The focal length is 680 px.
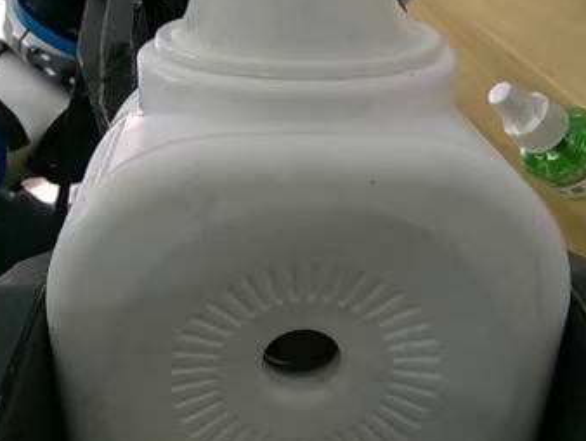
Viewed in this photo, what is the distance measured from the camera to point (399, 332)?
7.5 cm

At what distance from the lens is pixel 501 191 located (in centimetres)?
6.9

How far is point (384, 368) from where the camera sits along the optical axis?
0.077m

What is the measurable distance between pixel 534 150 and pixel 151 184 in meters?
0.349

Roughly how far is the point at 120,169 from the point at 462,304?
0.038m

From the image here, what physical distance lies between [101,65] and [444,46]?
12.6 cm

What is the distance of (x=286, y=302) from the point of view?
0.072m

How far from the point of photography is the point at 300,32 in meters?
0.069

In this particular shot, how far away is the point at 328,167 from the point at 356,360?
23 mm

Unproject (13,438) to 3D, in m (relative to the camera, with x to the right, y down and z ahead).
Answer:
(-0.027, 0.021, 0.063)

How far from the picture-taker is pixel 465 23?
21.90 inches

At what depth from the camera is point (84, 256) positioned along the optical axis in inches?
2.64

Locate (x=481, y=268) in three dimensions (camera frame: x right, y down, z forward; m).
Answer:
(0.019, 0.005, 0.071)

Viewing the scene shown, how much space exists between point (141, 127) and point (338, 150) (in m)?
0.022

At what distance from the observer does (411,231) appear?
6.8cm

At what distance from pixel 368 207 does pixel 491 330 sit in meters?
0.020

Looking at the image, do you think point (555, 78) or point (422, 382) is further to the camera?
point (555, 78)

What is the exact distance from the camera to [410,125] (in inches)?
2.76

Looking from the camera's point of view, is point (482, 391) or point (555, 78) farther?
point (555, 78)

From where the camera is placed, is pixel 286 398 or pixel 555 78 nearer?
pixel 286 398

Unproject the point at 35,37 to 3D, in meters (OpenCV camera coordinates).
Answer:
(-0.121, -0.086, 0.303)
